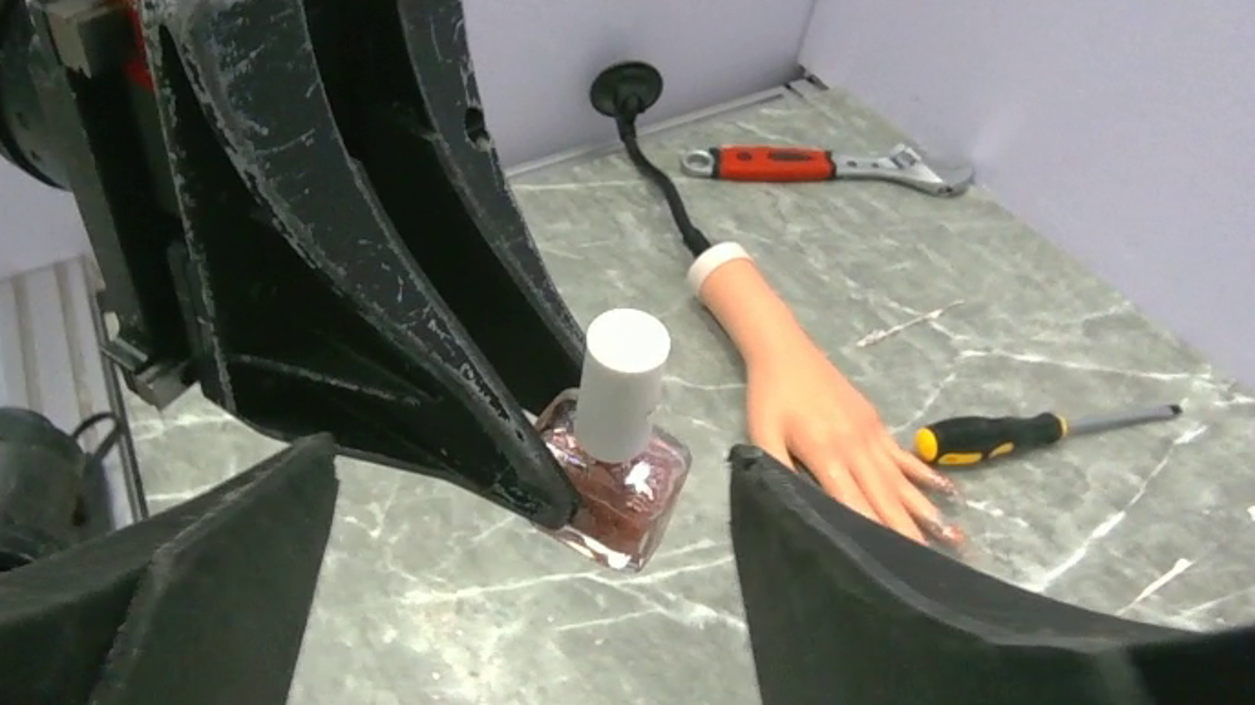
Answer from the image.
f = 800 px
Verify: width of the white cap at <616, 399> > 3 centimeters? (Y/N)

N

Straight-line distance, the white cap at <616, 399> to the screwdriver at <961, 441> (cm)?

42.1 centimeters

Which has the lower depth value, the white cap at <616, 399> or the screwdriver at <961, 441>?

The white cap

